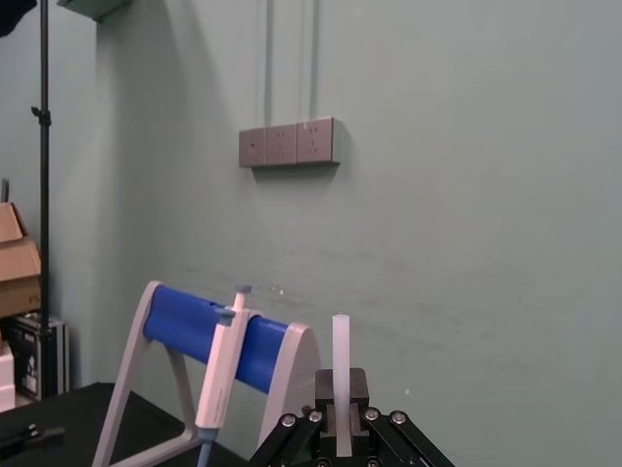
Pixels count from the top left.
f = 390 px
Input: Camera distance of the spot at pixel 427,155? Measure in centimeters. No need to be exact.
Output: 69 cm
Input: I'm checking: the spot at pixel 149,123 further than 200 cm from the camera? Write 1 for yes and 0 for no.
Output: 0
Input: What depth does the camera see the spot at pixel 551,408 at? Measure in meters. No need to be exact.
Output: 0.58 m
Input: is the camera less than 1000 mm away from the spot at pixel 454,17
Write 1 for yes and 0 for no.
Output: 1
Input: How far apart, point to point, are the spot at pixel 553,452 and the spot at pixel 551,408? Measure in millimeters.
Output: 68 mm
